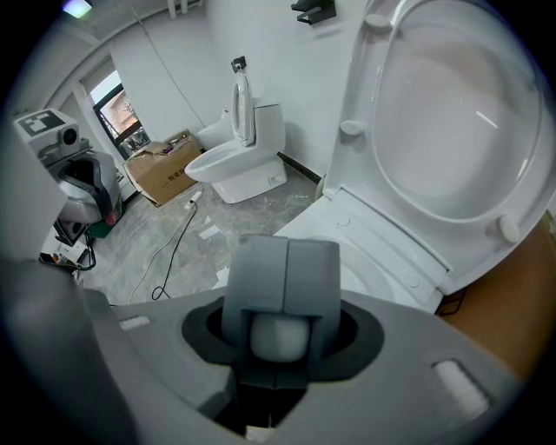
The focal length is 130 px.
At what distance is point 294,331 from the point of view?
0.062 m

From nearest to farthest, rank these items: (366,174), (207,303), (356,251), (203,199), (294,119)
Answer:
(207,303)
(366,174)
(356,251)
(294,119)
(203,199)

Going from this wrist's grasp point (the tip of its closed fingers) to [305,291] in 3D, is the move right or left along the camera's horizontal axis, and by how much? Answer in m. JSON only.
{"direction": "right", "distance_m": 0.021}

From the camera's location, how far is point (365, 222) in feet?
0.840

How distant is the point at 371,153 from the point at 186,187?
1.792 m

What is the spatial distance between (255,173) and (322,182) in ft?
2.090

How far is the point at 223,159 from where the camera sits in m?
0.736

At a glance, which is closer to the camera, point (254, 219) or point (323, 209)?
point (323, 209)

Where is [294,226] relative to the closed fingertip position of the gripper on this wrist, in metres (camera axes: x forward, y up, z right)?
(0.208, 0.038, 0.042)

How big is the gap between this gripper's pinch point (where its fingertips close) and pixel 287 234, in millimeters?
201

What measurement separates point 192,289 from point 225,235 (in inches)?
16.20

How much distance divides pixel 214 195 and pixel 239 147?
1.882 feet

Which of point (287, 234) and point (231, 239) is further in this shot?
point (231, 239)

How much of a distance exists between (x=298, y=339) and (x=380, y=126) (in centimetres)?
29.6

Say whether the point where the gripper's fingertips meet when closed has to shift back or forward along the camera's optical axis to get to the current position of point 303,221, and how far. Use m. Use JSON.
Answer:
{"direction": "forward", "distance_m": 0.212}

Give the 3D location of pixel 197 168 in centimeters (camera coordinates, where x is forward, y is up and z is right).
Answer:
(81.7, 37.4, -59.6)

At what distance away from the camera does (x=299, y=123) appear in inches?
32.25

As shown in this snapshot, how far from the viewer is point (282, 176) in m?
1.088

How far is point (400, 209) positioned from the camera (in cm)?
19.4

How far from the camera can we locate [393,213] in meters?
0.211

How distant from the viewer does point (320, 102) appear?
0.572 meters

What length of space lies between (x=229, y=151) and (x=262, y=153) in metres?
0.315

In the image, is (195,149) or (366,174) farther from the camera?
(195,149)

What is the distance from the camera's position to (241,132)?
29.56 inches

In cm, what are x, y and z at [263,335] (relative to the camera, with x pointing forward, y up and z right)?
(6.2, -6.8, -1.0)

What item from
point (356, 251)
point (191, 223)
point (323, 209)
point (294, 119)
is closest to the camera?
point (356, 251)

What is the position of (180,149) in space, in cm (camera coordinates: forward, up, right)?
(112.7, 76.7, -109.4)
